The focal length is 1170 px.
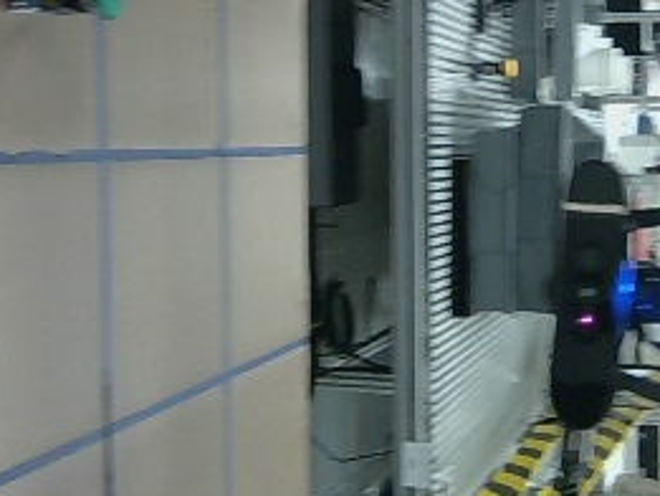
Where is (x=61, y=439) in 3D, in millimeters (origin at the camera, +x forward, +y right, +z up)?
(1005, -217, -156)

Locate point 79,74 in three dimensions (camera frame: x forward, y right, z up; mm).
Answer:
(1007, -208, 146)

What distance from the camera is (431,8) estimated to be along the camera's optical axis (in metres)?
2.122

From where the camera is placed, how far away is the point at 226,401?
1.303 metres

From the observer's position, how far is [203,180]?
1.230 metres

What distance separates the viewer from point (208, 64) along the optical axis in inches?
48.52

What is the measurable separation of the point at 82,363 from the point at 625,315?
0.730m

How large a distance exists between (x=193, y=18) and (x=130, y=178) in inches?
8.04

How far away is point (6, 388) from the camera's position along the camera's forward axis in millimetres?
931

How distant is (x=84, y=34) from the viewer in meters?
1.013

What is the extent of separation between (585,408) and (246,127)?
97.7 centimetres

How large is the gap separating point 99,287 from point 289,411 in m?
0.482

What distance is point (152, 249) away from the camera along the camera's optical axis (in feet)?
3.727

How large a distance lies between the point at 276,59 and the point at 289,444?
18.61 inches

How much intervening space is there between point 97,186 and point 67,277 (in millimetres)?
89

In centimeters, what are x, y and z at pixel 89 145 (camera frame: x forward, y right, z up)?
(102.4, -20.2, 8.8)

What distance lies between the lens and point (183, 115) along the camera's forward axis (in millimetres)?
1182

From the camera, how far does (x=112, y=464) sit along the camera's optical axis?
1083mm
